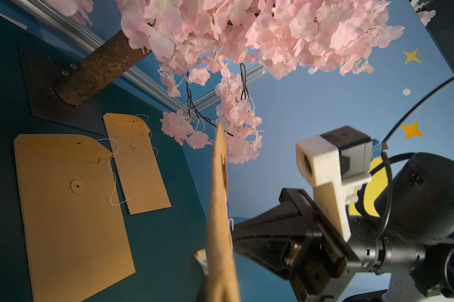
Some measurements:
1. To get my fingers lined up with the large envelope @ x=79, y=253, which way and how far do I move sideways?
Left by 20.9 centimetres.
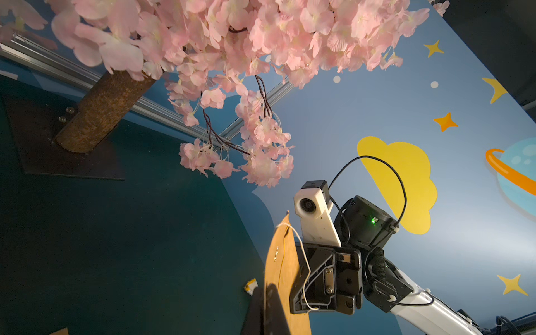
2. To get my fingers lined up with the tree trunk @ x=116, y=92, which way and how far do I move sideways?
Left by 22.5 centimetres.
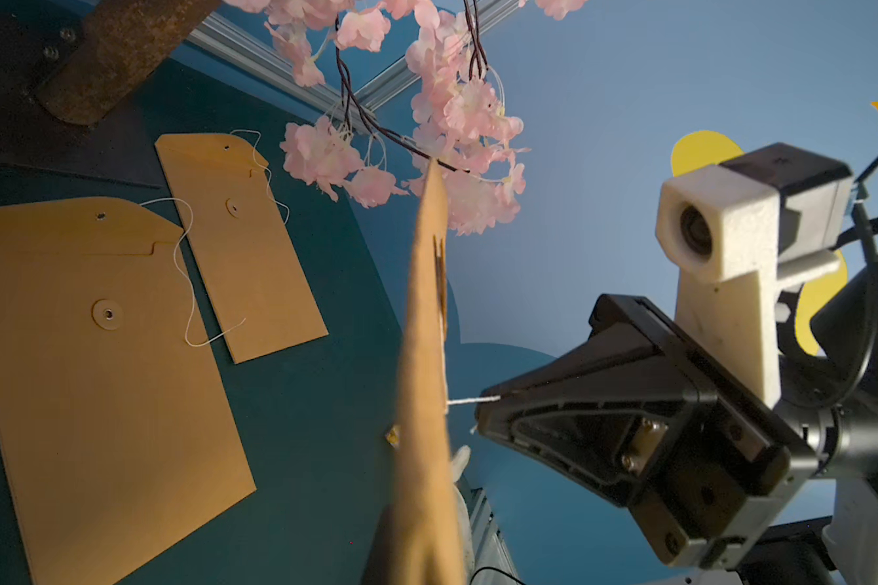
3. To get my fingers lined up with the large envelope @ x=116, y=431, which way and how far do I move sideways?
Left by 20.6 centimetres.
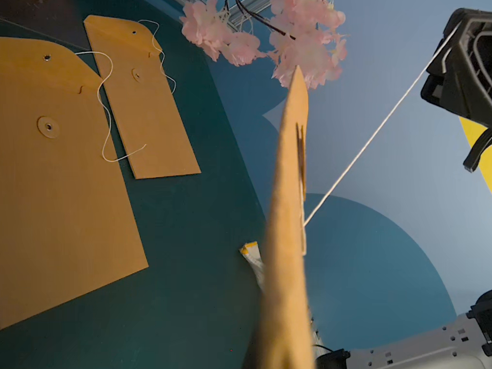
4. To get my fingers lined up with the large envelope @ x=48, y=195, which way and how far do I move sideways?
Left by 21.9 centimetres.
